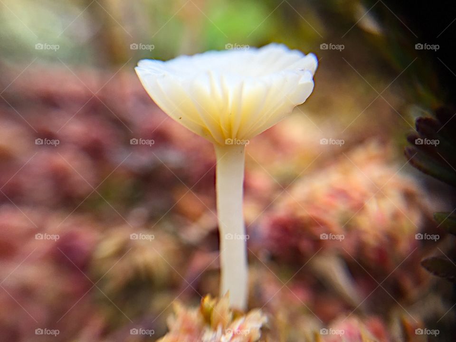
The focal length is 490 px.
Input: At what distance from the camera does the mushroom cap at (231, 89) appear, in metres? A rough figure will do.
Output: approximately 0.04m
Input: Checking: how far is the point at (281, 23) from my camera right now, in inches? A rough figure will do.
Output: approximately 2in
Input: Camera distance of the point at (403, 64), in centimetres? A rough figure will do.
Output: approximately 5cm
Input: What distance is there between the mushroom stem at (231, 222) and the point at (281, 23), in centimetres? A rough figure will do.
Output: approximately 3cm
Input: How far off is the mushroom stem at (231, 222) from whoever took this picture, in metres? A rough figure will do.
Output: approximately 0.04m
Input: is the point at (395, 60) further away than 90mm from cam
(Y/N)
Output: N
